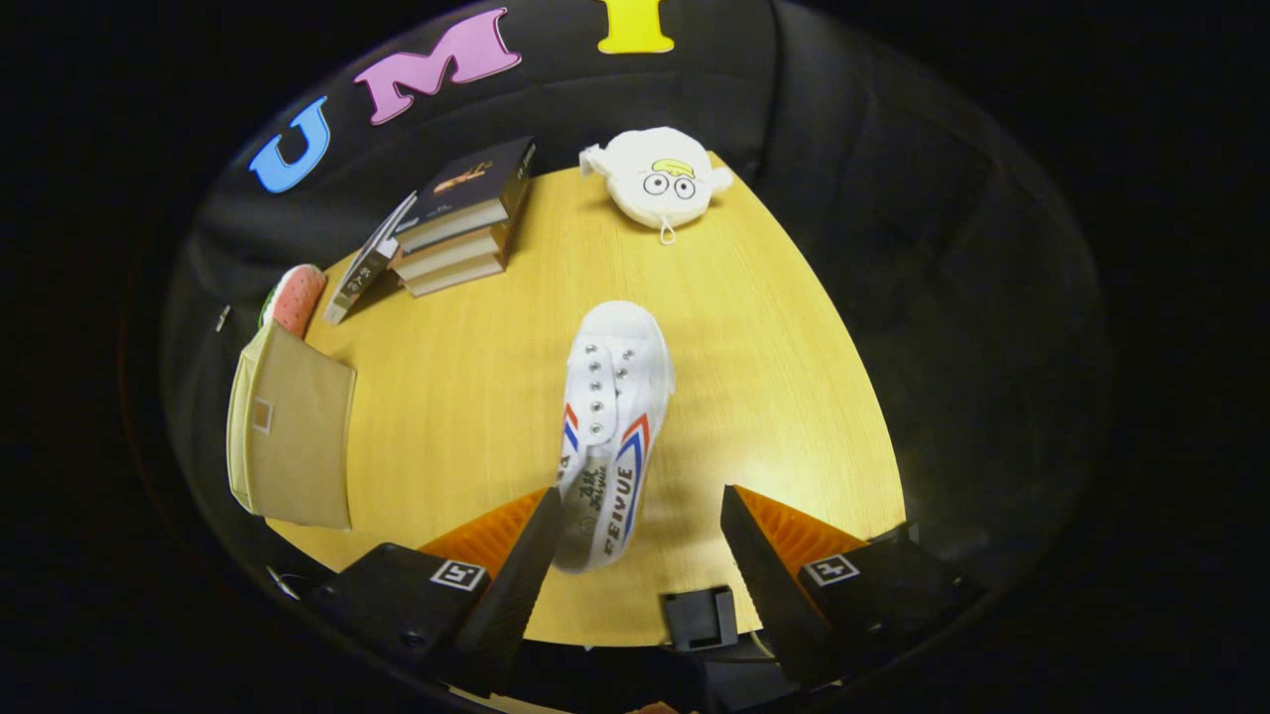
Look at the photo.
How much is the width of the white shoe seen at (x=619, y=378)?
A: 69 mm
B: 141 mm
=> A
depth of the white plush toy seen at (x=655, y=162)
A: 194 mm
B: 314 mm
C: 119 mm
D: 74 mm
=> B
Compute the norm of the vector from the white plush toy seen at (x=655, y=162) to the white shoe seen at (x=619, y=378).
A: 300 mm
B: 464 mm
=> A
